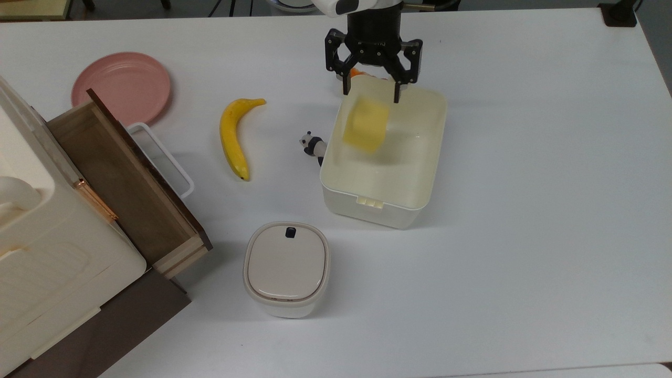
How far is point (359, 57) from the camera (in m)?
0.690
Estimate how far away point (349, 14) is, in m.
0.632
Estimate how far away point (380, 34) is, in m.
0.634
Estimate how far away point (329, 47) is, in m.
0.699
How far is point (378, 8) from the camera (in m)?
0.624
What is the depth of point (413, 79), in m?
0.699
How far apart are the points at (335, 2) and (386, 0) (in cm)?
6.8
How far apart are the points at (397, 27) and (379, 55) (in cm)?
4.9
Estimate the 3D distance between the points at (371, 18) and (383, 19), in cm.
1.6
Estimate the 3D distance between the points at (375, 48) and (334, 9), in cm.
11.8
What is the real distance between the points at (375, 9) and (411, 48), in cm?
8.1
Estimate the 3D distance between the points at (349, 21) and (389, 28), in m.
0.056
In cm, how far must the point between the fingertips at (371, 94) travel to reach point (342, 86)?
5.0
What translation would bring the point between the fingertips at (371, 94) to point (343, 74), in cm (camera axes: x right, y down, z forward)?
-4.6, -2.5, -2.8
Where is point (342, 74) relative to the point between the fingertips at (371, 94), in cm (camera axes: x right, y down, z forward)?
-4.8, -2.6, -2.8
